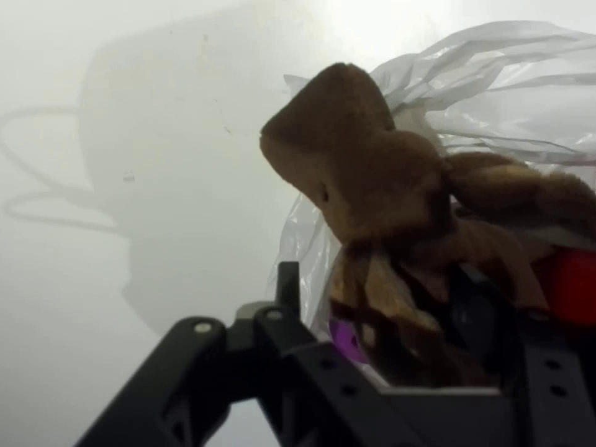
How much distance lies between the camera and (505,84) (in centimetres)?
22.9

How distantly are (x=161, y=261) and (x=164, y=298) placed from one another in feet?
0.11

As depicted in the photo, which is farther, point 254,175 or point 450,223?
point 254,175

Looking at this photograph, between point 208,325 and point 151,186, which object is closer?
point 208,325

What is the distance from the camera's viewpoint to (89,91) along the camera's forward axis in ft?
1.17

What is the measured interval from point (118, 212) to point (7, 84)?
14.7cm

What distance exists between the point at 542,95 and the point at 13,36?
15.34 inches

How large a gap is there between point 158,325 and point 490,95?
12.08 inches

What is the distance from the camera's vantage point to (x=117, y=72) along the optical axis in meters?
0.34

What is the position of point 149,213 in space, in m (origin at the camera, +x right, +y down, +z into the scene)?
(-0.118, -0.008, 0.361)

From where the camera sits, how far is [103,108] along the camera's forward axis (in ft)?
1.16

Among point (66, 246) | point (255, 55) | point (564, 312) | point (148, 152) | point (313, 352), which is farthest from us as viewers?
point (66, 246)

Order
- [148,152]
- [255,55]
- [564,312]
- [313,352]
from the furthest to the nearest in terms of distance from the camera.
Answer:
1. [148,152]
2. [255,55]
3. [564,312]
4. [313,352]

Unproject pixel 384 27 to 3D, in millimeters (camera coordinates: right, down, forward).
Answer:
(51, -116, 270)

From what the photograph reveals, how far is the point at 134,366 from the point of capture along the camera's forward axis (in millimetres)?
410

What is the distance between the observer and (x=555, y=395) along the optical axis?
0.09 meters

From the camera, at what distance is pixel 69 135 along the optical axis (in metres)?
0.37

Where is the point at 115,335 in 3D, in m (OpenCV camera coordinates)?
(-0.165, 0.101, 0.408)

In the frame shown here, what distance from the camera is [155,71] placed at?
330 millimetres

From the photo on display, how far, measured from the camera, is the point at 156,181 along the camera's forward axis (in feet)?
1.15

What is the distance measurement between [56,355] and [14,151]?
0.653ft

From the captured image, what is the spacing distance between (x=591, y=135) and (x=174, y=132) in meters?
0.26

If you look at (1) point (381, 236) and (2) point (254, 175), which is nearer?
(1) point (381, 236)
